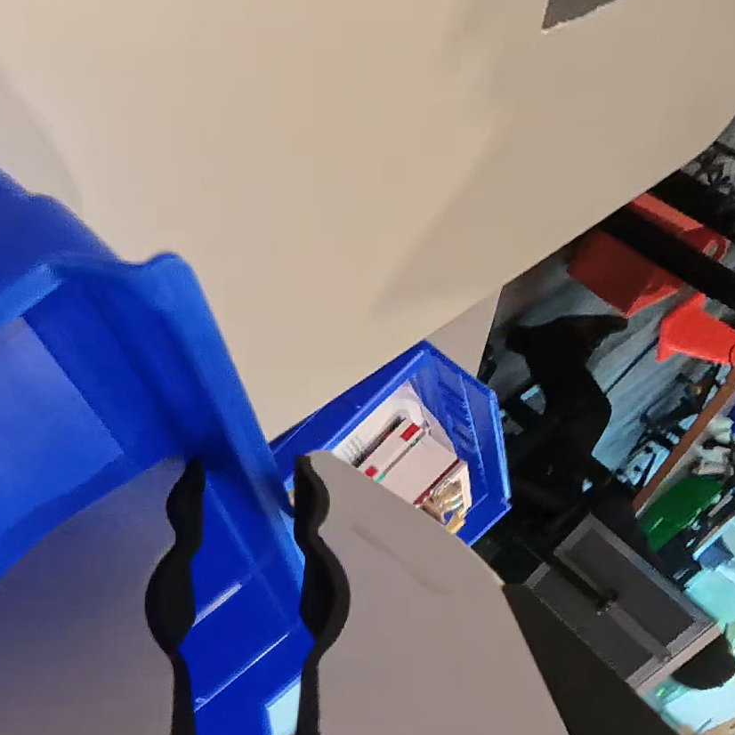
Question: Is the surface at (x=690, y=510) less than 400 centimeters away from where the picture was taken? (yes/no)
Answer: Yes.

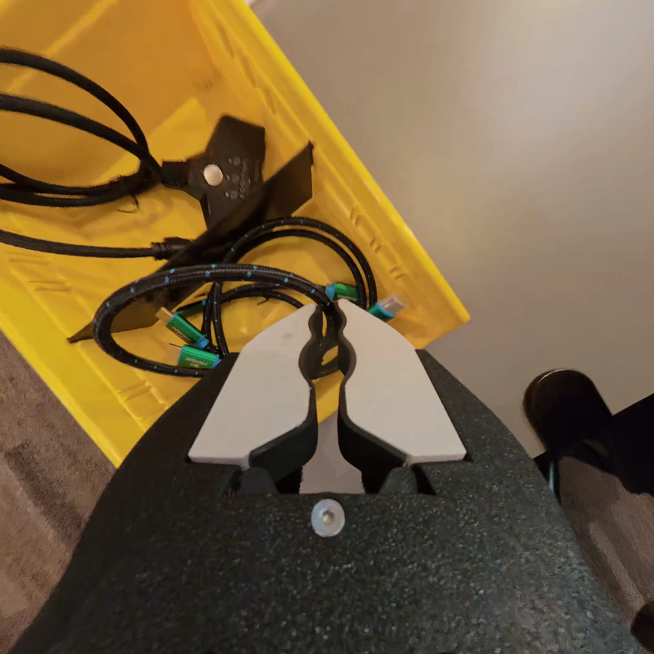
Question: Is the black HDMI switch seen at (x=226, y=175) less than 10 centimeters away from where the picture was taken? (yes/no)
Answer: No.

